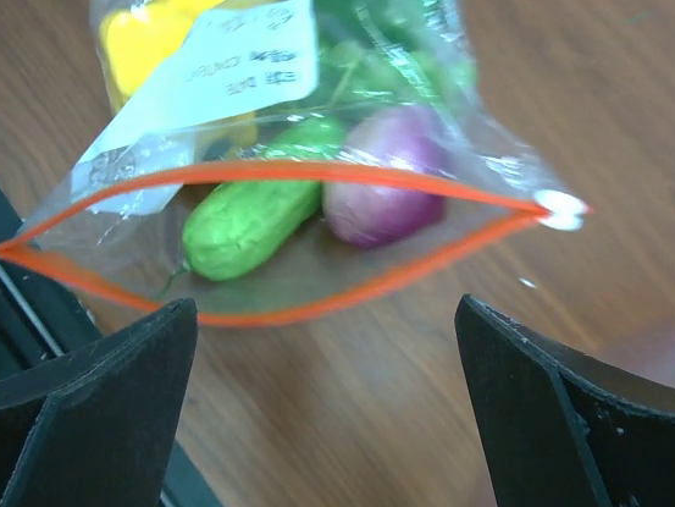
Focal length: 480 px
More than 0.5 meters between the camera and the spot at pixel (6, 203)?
No
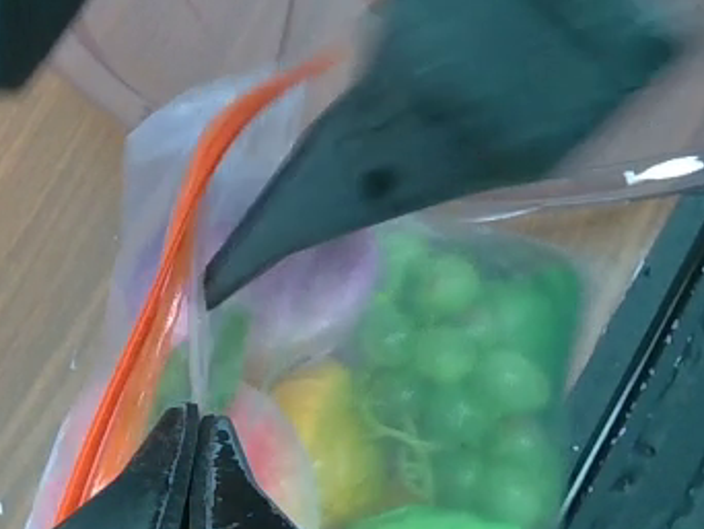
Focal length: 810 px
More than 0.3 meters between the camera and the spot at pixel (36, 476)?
Yes
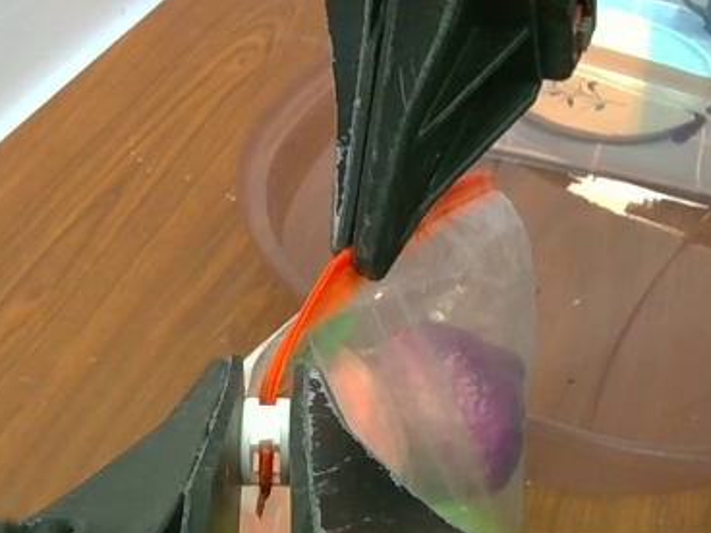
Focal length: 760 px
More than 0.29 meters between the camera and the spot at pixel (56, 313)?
Yes
